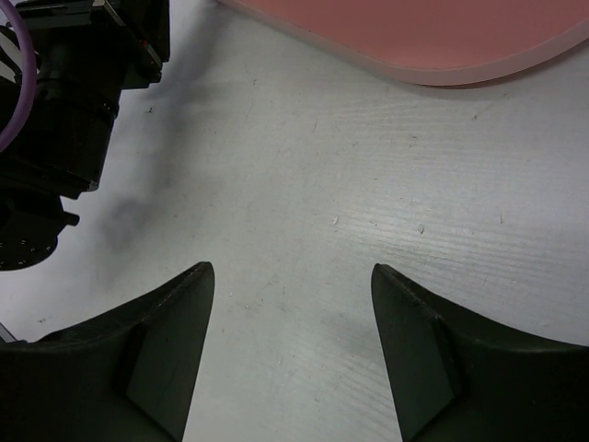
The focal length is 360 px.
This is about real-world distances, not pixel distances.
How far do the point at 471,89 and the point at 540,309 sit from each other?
120 millimetres

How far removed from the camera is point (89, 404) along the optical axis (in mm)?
63

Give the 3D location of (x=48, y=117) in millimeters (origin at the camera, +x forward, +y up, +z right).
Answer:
(249, 71, -170)

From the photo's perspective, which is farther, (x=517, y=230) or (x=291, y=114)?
(x=291, y=114)

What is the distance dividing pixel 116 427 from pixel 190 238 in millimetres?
230

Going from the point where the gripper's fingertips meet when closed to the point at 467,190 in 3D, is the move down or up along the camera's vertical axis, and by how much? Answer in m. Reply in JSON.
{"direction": "up", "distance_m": 0.034}

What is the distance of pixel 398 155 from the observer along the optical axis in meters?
0.216

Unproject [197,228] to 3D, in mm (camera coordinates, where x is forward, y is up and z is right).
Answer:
(295, -7, -77)

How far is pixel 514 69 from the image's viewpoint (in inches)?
6.89

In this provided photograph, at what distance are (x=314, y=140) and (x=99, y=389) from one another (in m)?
0.211

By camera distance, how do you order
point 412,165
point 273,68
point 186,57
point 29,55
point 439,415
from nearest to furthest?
point 439,415, point 412,165, point 29,55, point 273,68, point 186,57

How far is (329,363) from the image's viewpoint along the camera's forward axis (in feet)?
0.689

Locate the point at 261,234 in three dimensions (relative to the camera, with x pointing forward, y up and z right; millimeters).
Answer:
(258, -10, -22)

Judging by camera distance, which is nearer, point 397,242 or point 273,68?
point 397,242

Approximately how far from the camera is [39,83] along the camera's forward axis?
257mm

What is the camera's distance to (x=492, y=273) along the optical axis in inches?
6.91

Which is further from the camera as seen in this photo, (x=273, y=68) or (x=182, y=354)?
(x=273, y=68)

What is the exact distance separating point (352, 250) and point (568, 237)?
0.106m

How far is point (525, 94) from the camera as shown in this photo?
18.5 centimetres

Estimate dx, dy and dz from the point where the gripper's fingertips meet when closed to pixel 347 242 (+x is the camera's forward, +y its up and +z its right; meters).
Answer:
(0.072, 0.005, 0.036)

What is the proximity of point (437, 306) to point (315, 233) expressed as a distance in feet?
0.470

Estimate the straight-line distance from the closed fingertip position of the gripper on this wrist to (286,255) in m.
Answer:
0.094

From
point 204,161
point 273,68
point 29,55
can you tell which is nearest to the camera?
point 29,55

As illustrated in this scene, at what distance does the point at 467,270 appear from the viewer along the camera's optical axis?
0.597ft

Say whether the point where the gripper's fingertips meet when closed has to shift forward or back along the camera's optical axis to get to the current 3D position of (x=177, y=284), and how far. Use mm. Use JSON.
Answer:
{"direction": "back", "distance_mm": 36}

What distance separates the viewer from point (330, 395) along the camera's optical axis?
0.205 m

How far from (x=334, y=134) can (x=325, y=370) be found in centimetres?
14.9
